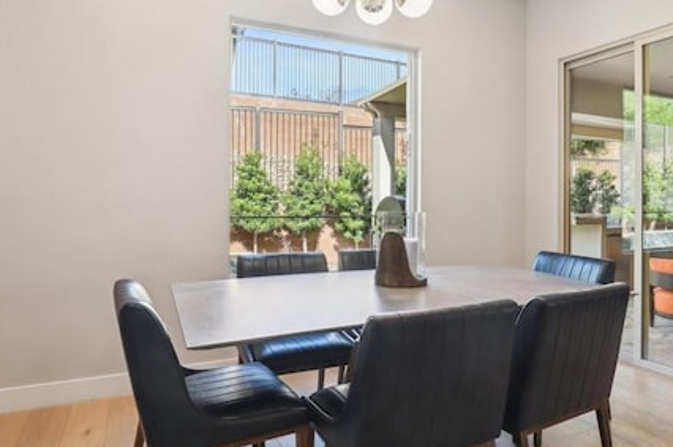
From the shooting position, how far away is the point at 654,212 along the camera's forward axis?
3253mm

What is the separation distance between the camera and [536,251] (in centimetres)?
413

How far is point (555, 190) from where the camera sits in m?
3.97

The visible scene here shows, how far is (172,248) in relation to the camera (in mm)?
3187

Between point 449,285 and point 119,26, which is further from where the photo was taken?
point 119,26

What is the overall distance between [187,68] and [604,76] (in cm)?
307

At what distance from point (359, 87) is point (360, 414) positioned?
9.56 ft

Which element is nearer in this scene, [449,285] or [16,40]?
[449,285]

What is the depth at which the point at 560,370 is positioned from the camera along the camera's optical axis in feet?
5.37

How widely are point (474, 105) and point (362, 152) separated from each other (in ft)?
3.46

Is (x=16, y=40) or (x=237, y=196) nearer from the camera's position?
(x=16, y=40)

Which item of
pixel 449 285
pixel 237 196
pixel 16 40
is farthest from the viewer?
pixel 237 196

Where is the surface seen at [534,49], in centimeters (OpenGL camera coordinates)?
(174, 152, -412)

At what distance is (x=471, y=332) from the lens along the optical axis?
1429 mm

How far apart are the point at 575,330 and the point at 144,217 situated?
8.17 ft

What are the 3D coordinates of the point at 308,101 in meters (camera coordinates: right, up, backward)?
(-0.19, 0.91, -3.67)

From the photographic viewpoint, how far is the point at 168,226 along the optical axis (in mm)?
3170

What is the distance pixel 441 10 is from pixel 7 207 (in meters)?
3.23

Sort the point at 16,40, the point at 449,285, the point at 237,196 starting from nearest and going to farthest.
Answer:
the point at 449,285, the point at 16,40, the point at 237,196

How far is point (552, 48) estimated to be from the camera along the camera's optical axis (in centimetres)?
395

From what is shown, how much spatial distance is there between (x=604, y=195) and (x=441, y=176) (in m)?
1.27

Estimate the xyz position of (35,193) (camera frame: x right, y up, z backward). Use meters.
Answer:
(-1.64, 0.17, -2.90)

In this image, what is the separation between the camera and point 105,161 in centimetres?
302
